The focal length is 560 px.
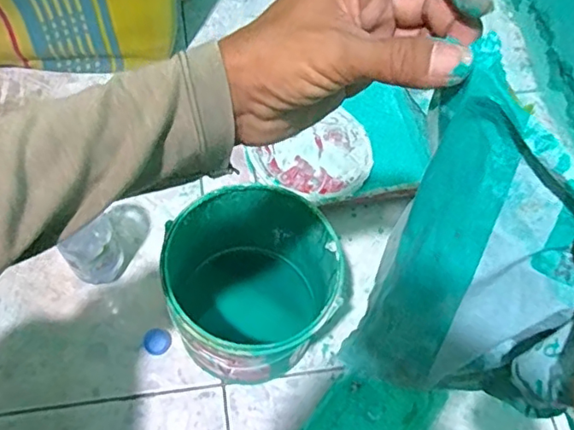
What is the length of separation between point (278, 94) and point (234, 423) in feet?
1.689

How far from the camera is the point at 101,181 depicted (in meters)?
0.271

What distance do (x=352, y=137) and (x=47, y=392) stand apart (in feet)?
1.751

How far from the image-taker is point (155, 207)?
0.783 metres

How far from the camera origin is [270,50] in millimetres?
255

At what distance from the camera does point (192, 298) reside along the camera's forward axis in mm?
729

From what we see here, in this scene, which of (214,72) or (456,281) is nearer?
(214,72)

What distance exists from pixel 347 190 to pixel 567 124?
1.348 ft

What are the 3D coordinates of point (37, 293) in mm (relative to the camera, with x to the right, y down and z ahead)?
(-329, 104, 723)

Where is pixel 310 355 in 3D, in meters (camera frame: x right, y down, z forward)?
(0.029, 0.178, 0.709)

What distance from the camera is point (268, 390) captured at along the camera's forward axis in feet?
2.259

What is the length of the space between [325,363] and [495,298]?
411 mm

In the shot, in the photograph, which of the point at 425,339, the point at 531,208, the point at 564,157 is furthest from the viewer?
the point at 425,339

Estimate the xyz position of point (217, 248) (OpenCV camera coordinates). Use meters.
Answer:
(-0.091, 0.044, 0.727)

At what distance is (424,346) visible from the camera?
0.385 metres

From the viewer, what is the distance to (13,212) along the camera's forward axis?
255 mm

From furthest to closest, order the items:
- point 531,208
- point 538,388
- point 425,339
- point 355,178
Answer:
point 355,178 → point 425,339 → point 538,388 → point 531,208

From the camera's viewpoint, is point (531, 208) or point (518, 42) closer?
point (531, 208)

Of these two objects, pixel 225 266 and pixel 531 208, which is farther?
pixel 225 266

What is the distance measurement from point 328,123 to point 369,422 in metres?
0.419

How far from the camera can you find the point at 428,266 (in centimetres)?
32.8

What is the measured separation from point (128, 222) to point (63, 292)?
130mm

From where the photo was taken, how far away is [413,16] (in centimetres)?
28.1
